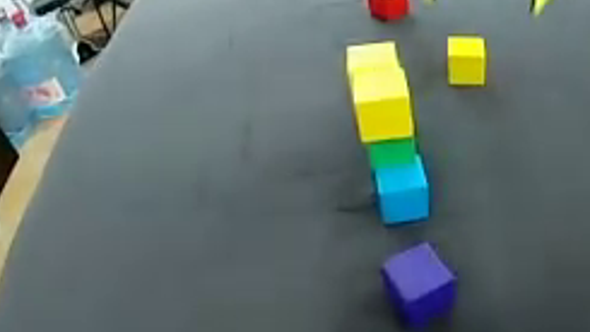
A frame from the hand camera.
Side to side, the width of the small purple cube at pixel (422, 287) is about 0.035 m.
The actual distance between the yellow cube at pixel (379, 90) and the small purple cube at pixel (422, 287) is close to 0.112 m.
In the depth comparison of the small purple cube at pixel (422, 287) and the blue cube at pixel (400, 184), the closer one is the small purple cube.
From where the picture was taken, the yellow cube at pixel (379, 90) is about 0.276 m away.
